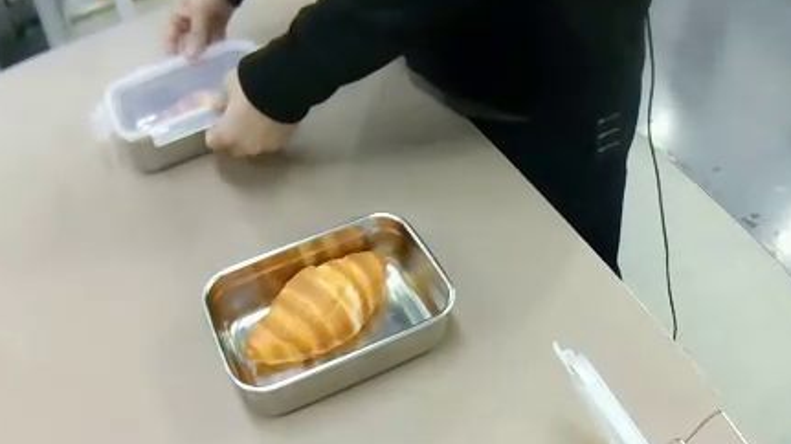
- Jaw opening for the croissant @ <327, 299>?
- 2.7 inches.
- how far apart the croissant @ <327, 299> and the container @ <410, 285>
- 3.5 inches.
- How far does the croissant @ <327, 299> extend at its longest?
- 5.4 inches.
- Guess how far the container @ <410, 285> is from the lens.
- 23.0 inches.
